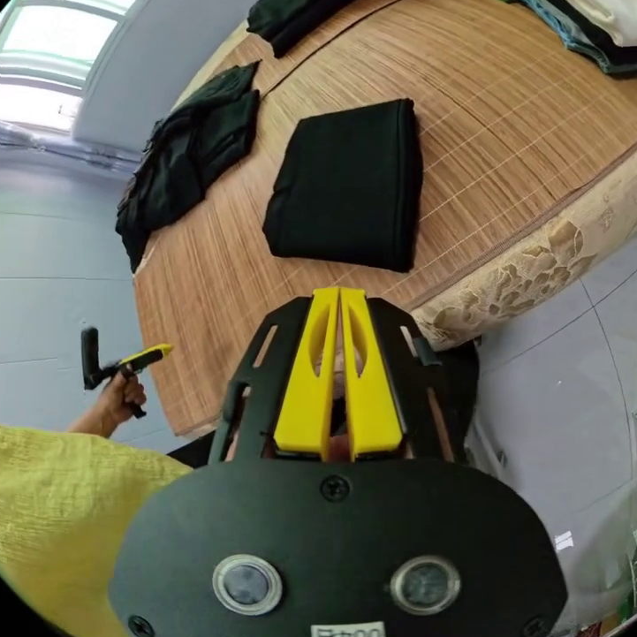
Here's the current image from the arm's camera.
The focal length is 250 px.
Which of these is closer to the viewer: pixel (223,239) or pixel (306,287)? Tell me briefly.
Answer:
Pixel (306,287), I think.
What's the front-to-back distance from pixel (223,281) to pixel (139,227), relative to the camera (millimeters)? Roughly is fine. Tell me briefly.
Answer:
Depth difference is 284 millimetres.
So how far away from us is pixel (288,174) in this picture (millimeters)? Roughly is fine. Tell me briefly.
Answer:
Roughly 466 millimetres from the viewpoint.
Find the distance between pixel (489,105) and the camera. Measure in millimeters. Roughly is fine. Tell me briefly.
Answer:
259 millimetres or so.
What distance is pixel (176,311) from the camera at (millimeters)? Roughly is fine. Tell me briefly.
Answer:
Pixel (176,311) sits about 842 millimetres away.
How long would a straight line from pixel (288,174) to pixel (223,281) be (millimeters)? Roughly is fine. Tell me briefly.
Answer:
342 millimetres
